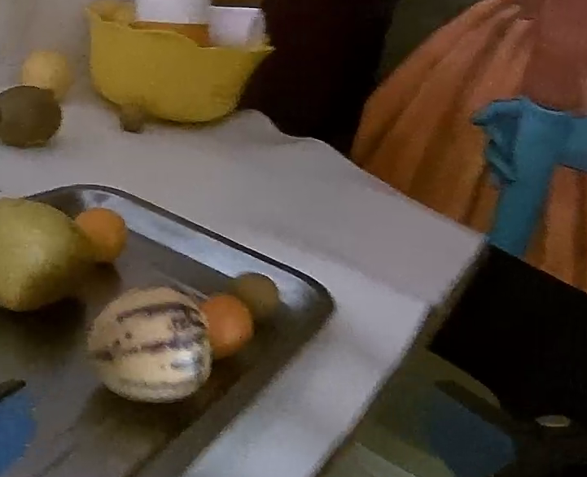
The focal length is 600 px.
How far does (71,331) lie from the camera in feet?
0.93

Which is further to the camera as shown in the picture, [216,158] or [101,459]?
[216,158]

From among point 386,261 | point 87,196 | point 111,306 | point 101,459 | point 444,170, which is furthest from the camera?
point 444,170

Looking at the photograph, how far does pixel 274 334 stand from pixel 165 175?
0.22 metres

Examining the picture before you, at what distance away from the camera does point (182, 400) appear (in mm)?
260

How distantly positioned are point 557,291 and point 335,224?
0.47 m

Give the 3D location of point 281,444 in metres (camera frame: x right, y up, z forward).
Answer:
(-0.004, -0.091, 0.260)

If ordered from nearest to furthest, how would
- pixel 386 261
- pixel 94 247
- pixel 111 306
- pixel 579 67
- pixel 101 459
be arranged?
1. pixel 101 459
2. pixel 111 306
3. pixel 94 247
4. pixel 386 261
5. pixel 579 67

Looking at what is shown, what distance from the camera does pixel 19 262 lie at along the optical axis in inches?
10.24

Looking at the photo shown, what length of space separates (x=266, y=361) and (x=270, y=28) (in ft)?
1.83

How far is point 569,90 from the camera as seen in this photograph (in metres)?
0.75

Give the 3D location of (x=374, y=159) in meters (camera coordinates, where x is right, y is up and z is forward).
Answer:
(0.123, 0.119, 0.908)

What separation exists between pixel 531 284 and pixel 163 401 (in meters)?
0.72

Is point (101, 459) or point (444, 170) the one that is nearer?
point (101, 459)

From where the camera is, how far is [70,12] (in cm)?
61.9

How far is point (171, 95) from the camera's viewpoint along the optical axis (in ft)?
1.92

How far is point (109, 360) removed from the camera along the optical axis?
0.23m

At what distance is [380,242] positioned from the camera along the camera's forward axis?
50.5 cm

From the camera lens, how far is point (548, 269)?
2.687 feet

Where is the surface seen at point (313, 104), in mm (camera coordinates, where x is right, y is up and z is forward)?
(32, 207, 930)

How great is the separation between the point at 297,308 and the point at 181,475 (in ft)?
0.51

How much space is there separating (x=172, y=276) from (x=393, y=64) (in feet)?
2.00

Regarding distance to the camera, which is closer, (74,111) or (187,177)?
(187,177)
